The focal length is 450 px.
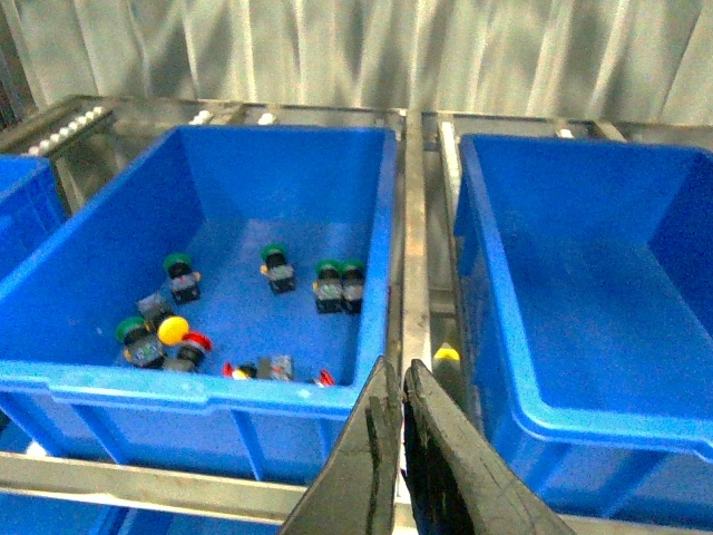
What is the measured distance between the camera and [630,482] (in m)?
0.335

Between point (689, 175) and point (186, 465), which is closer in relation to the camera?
point (186, 465)

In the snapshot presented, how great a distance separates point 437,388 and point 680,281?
74.2 centimetres

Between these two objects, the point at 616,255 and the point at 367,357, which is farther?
the point at 616,255

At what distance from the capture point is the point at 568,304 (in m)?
0.638

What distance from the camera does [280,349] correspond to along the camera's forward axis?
22.09 inches

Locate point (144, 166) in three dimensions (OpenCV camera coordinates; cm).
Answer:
(-29.7, -15.0, 62.2)

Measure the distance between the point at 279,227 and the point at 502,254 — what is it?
0.444 m

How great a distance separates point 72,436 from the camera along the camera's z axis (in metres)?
0.416

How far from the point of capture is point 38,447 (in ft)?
1.455

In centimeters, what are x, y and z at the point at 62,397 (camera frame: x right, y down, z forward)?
(-21.9, 9.3, 33.0)

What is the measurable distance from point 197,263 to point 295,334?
0.228 metres

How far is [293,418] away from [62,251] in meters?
0.316

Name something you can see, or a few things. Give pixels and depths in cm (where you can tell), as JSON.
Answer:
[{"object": "red button", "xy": [196, 344], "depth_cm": 53.4}, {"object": "yellow cap", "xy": [445, 353]}, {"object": "box", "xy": [507, 333], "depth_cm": 35.3}, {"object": "yellow button", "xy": [172, 329], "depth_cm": 54.5}]

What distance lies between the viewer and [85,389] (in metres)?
0.323

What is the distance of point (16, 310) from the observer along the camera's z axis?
0.410 metres

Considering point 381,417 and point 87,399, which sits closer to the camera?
point 381,417

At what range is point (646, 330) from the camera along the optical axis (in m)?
0.602
